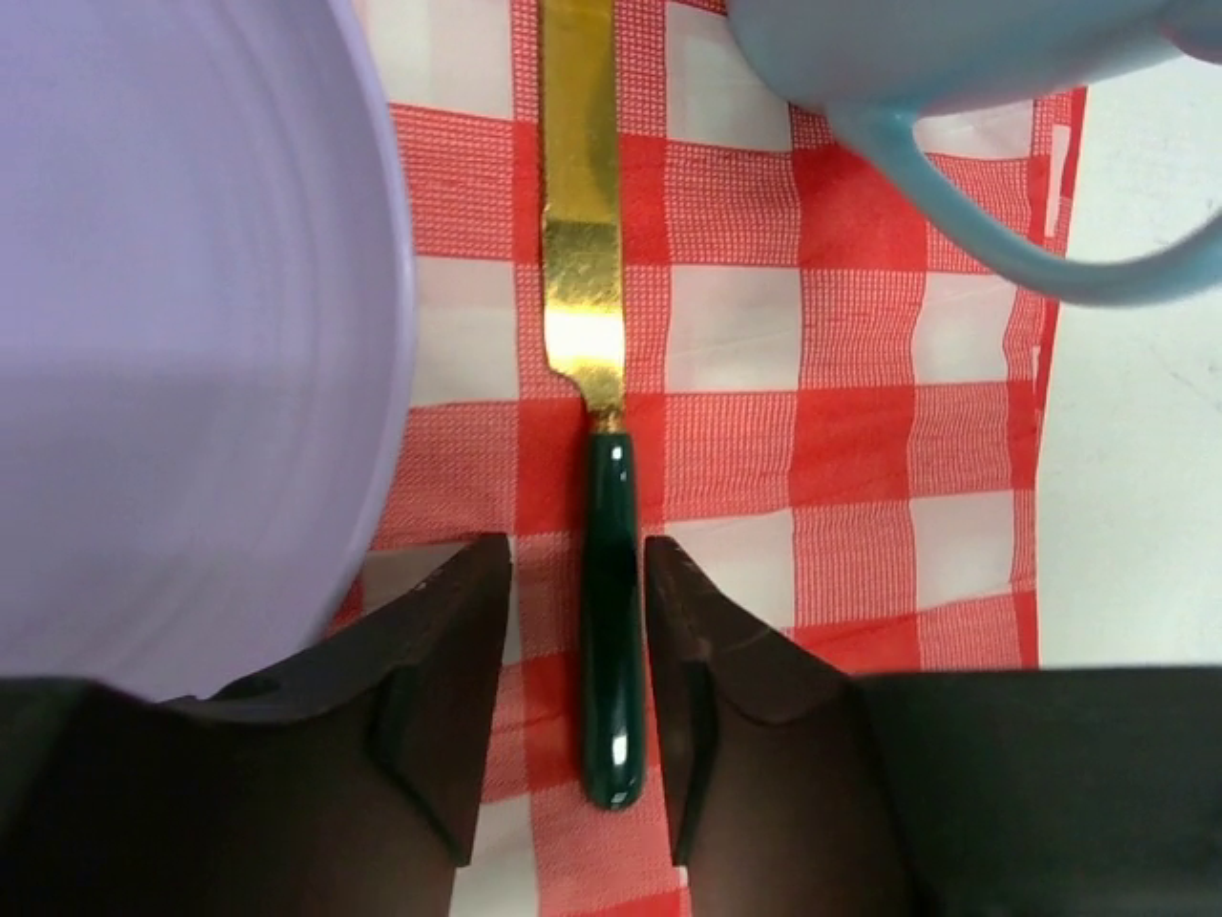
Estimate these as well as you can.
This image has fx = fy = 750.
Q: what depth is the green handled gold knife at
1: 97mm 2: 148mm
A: 2: 148mm
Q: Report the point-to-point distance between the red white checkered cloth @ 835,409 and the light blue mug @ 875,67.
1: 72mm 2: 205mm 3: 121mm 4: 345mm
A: 1: 72mm
